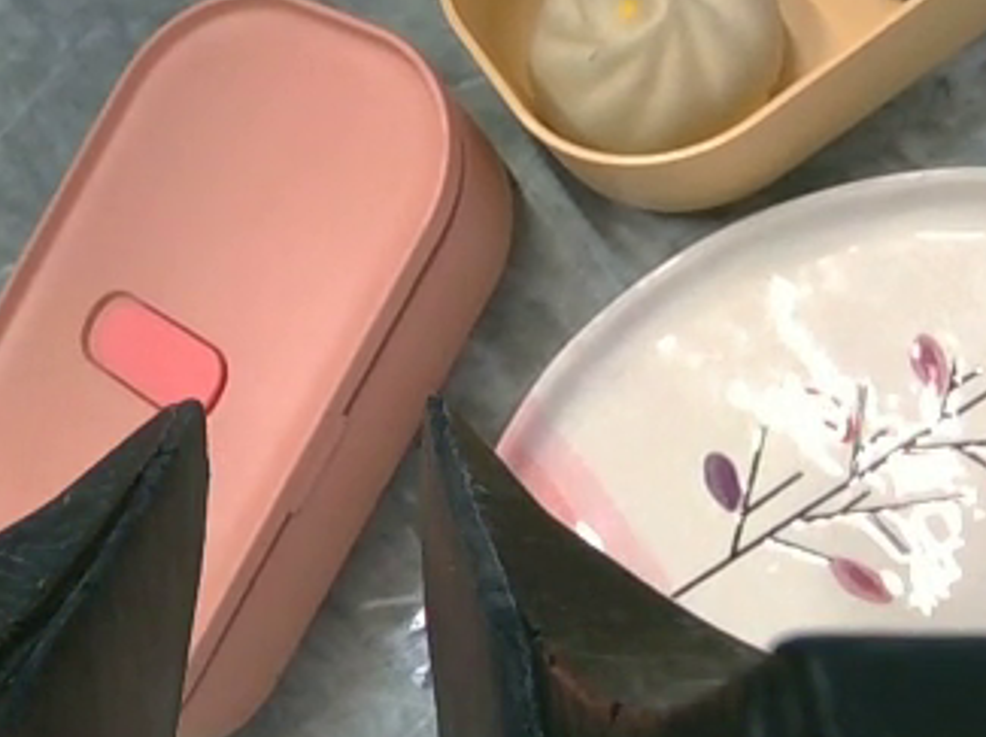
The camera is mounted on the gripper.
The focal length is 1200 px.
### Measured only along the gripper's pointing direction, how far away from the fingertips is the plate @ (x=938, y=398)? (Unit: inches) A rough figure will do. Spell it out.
Two inches.

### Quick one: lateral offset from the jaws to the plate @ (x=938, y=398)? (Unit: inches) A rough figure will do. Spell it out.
Five inches right.

